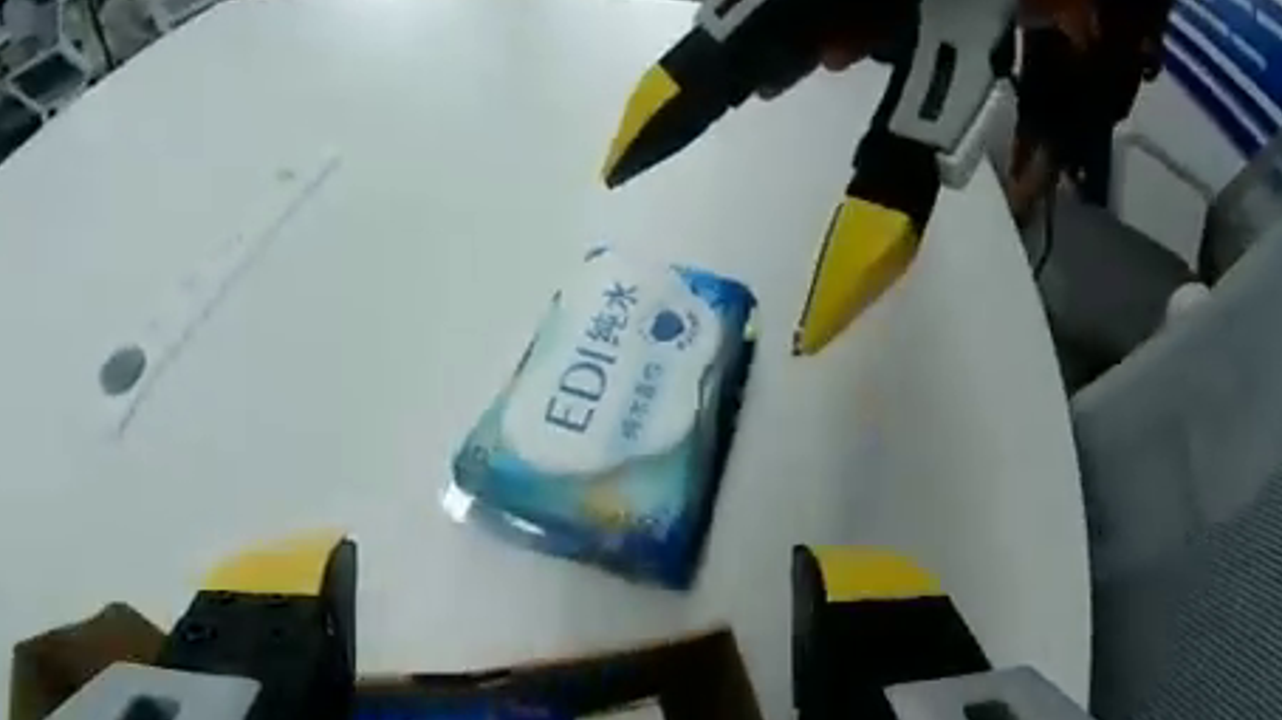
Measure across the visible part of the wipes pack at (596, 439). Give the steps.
Physical size ~ 13.3 cm
Edges: (562, 556), (650, 263)
Apparent size = sqrt((650 - 562)**2 + (556 - 263)**2) = 306 px
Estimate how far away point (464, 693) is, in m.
0.148
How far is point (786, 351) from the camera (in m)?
0.320
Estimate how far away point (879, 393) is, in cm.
29.7
